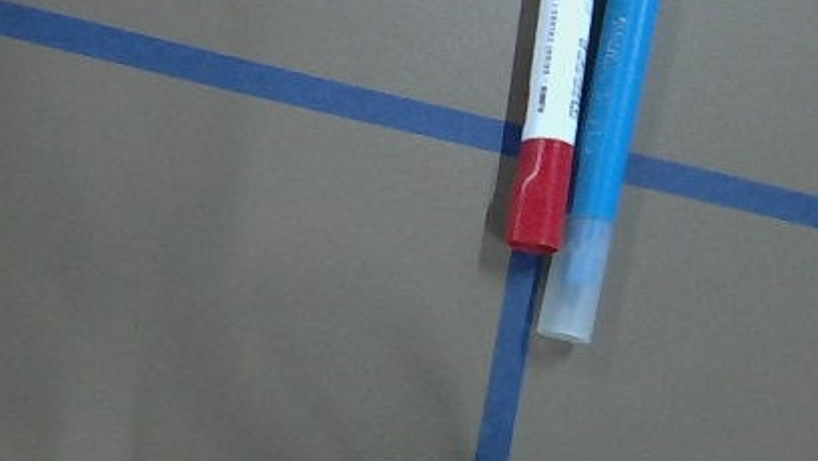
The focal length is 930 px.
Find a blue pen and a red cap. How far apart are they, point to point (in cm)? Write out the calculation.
Blue pen: at (572, 295), depth ≈ 26.7 cm
Red cap: at (544, 167), depth ≈ 26.7 cm
Offset across the image ≈ 3.8 cm
Depth offset = 26.7 − 26.7 = 0.0 cm
Total distance = √(offset across the image² + depth offset²) = √(3.8² + 0.0²) = 3.8 cm
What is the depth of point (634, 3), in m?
0.28
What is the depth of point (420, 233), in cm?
27.3
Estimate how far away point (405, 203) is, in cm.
27.3
